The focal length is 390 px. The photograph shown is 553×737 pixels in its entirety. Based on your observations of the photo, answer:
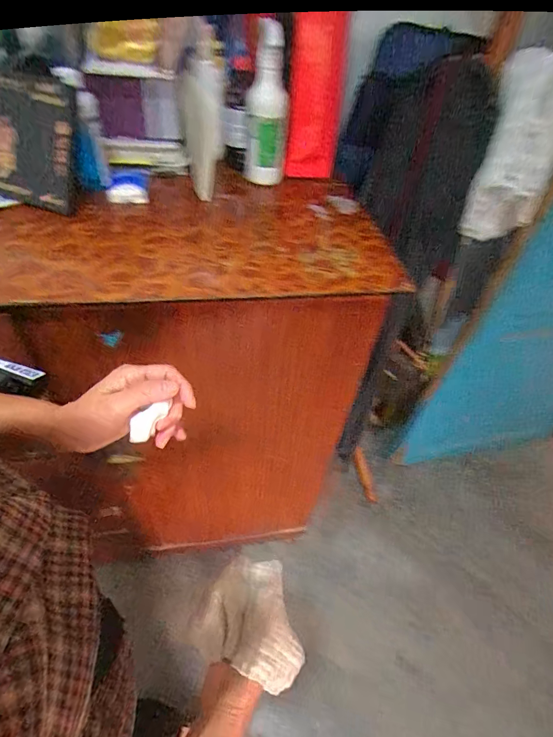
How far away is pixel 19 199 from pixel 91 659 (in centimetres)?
60.3

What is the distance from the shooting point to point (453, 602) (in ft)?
4.106

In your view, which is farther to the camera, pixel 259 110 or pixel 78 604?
pixel 259 110

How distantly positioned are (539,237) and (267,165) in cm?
65.3

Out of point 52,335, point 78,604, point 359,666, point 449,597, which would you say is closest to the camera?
point 78,604

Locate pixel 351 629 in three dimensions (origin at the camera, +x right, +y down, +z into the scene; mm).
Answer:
(227, 793, 1171)

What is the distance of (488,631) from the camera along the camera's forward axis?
47.23 inches

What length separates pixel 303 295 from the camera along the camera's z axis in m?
0.510

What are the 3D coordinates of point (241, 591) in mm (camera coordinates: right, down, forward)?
(-40, 258, 447)

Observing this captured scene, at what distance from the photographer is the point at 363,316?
57.2 centimetres

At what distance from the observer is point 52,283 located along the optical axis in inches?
18.58

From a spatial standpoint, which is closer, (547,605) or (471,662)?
(471,662)

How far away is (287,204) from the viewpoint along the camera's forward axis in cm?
67.9

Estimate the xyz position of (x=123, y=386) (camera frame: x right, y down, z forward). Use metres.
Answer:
(-0.138, 0.016, 0.350)

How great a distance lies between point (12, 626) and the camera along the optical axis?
0.629ft

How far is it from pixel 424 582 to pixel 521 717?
376mm

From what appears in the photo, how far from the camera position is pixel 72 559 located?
29.6 centimetres

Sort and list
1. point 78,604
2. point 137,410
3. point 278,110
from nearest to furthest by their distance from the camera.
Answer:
point 78,604 → point 137,410 → point 278,110

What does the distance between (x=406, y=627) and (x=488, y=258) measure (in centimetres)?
109.2

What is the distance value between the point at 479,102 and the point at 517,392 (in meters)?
0.975

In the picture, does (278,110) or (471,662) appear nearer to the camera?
(278,110)

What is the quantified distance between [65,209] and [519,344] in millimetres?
1270

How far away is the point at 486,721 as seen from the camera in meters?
1.042
